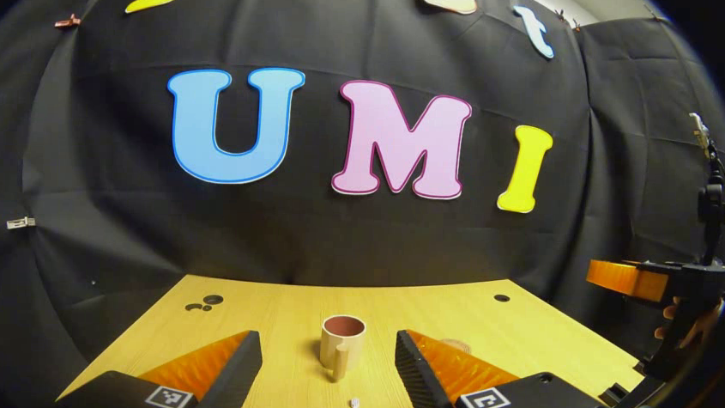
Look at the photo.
Need the closer of point column 377, row 380 and point column 465, row 337 to the camera.
Answer: Point column 377, row 380
What is the distance between the camera and point column 414, row 29? Roughly is fine.
Answer: Approximately 570 mm
Looking at this photo, would you say point column 266, row 217 is nearer to the camera than point column 470, row 277?
Answer: Yep
Distance from camera to point column 450, row 257: does it exceed 430 mm?
Answer: Yep
Point column 266, row 217 to point column 415, row 16, how far? Roughly is fine.
Answer: Approximately 718 mm
Guess how far point column 415, row 16 is from the lens. Roughly is fine.
Answer: Approximately 560 mm
